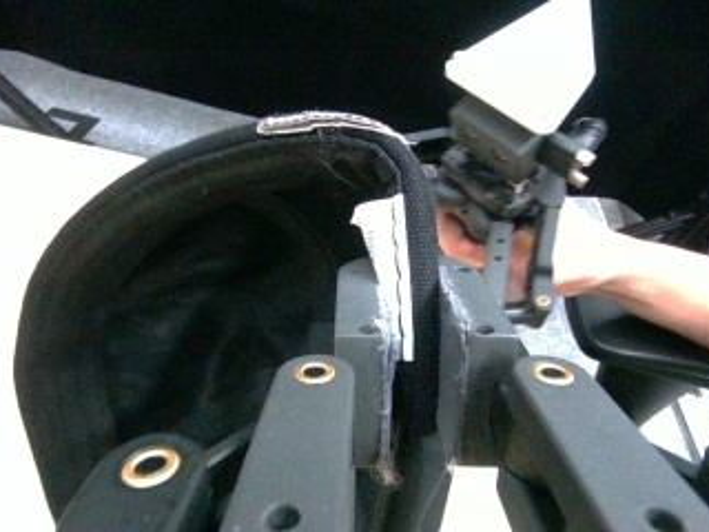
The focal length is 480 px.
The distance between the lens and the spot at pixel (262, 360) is 17.5 centimetres.
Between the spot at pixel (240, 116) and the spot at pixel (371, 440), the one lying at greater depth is the spot at pixel (240, 116).
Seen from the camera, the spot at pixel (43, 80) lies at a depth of 165.5 centimetres.
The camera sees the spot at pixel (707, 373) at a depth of 37.9 centimetres.
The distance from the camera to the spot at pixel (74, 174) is 39.9 centimetres.
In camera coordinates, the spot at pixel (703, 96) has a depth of 142.0 centimetres.
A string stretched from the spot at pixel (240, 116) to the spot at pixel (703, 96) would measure 146.4 centimetres.
